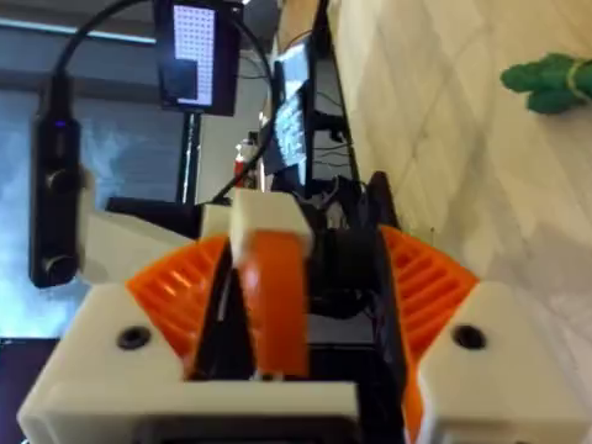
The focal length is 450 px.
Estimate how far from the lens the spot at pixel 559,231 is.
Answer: 10.1 in
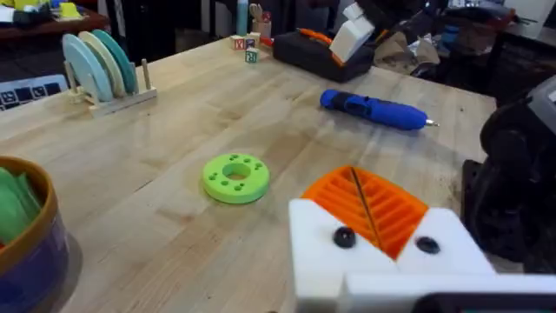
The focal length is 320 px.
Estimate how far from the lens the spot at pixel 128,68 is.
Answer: 21.2 in
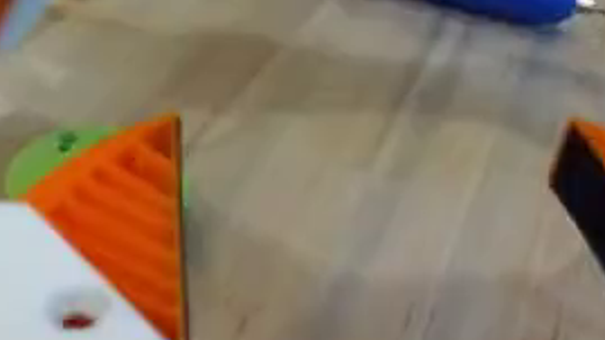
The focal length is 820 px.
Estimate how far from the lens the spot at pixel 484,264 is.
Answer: 16.8 in
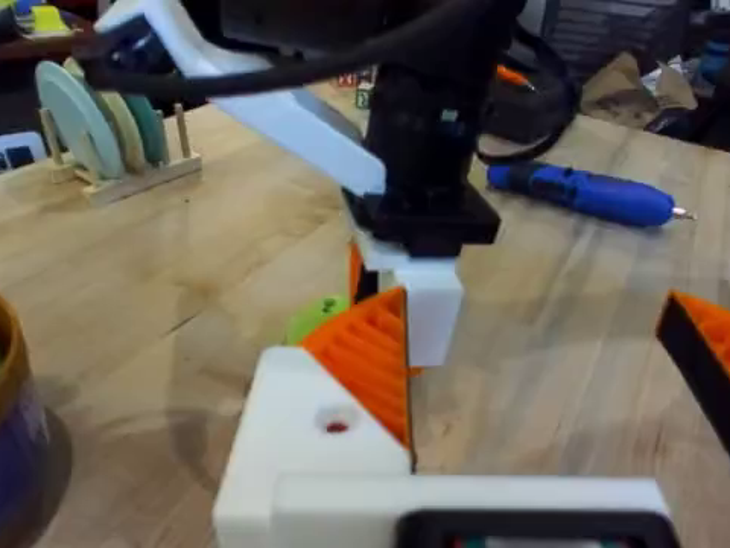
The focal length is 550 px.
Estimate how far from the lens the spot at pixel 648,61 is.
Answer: 64.5 in
